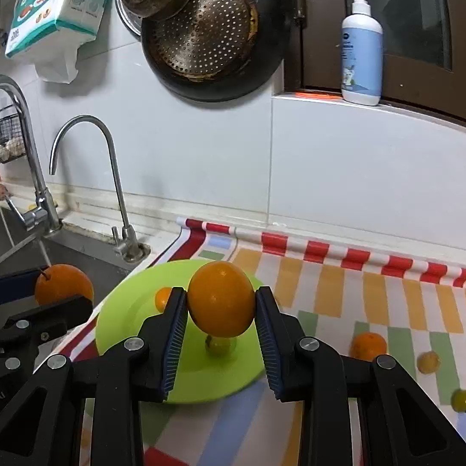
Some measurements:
Is the smooth orange at (220, 290) or is the striped cloth the farther one from the camera? Reply in plain English.
=> Looks like the striped cloth.
depth of the lime-green plate
Report lengths in centimeters. Reply in plain English.
=> It's roughly 23.1 centimeters from the lens.
open gripper how much for the smooth orange at (220, 290)? Report lengths in centimeters. Reply in plain English.
=> About 3.0 centimeters across.
